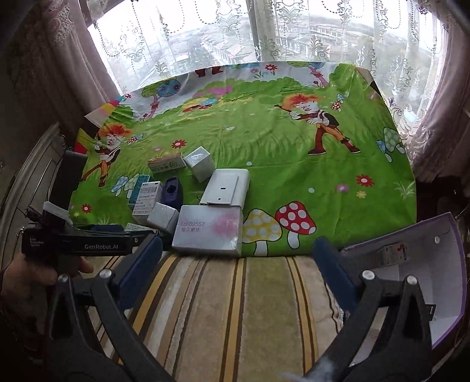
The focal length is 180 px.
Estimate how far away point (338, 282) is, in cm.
7.0
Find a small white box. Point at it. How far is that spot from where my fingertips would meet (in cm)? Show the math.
Where the fingertips would meet: pixel (239, 232), depth ≈ 12.9 cm
Small white box: pixel (199, 162), depth ≈ 29.1 cm
Forward = object depth − fingertip depth = 29.1 − 12.9 = 16.2 cm
Right of the fingertips ≈ -6.3 cm
Down from the fingertips ≈ -7.0 cm
Straight-line distance = √(forward² + right² + down²) = √(16.2² + (-6.3)² + (-7.0)²) = 18.7 cm
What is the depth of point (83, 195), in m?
0.344
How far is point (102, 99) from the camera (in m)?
0.486
